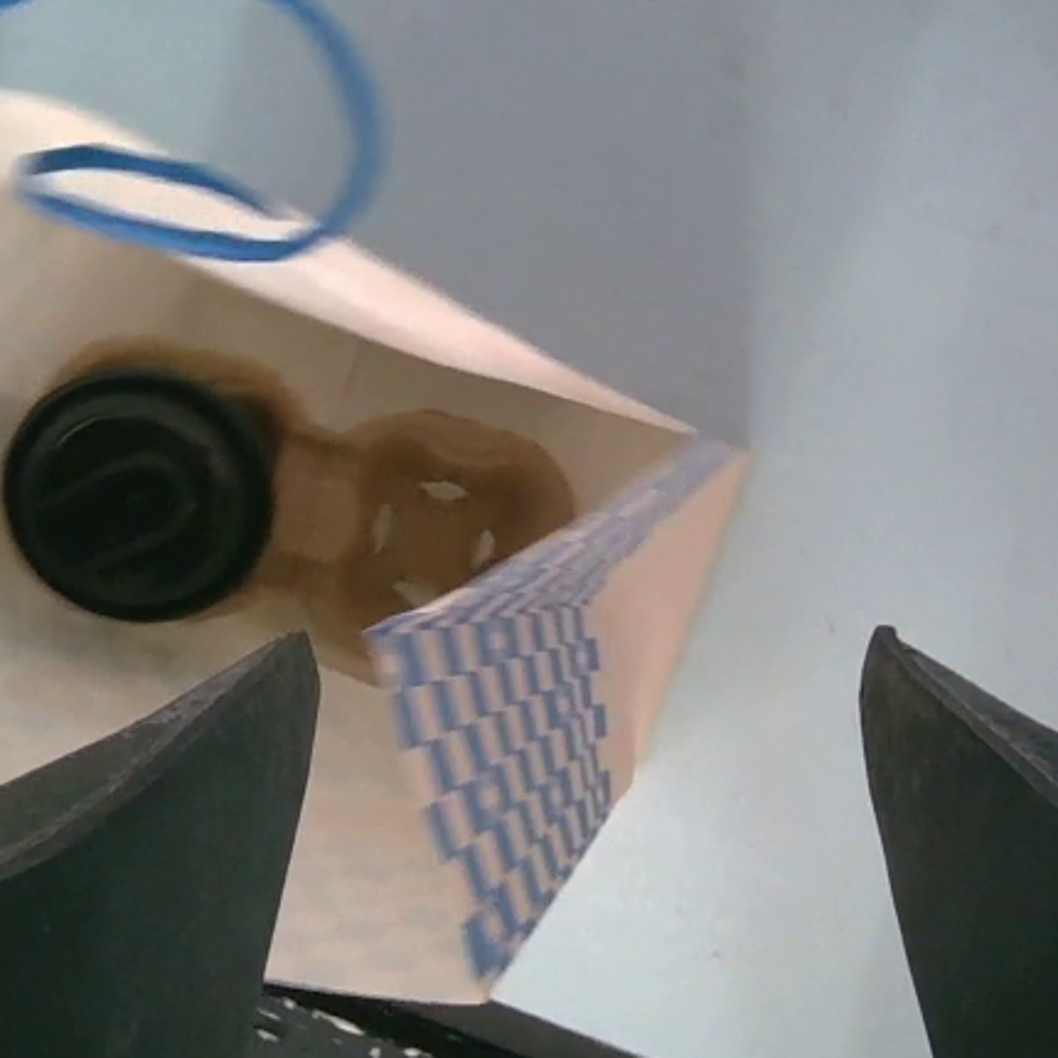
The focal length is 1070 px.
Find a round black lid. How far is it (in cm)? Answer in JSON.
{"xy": [141, 456], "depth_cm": 35.1}
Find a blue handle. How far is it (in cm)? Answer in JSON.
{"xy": [367, 126], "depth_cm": 49.9}
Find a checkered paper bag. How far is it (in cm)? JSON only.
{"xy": [490, 727], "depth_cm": 22.4}
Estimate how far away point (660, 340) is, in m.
0.479
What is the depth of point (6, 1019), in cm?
7.1
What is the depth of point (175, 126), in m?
0.512
